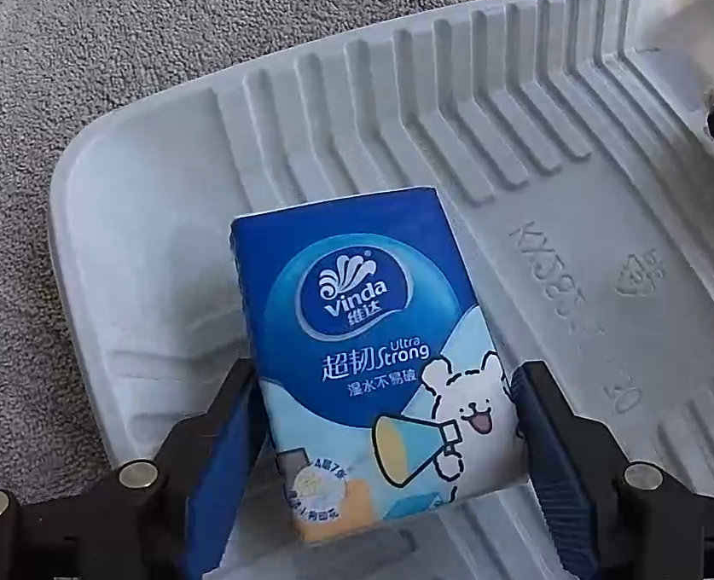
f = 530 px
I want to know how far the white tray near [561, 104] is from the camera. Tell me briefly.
Looking through the camera, the white tray near [561, 104] is about 172 millimeters away.
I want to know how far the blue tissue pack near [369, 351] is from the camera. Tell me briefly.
Looking through the camera, the blue tissue pack near [369, 351] is about 105 millimeters away.
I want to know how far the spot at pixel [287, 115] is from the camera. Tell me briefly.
Looking through the camera, the spot at pixel [287, 115] is about 146 millimeters away.
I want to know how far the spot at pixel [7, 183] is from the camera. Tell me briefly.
Looking through the camera, the spot at pixel [7, 183] is about 152 millimeters away.
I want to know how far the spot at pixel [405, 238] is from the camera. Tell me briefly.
Looking through the camera, the spot at pixel [405, 238] is about 115 millimeters away.
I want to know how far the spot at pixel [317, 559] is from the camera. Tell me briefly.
Looking through the camera, the spot at pixel [317, 559] is about 116 millimeters away.
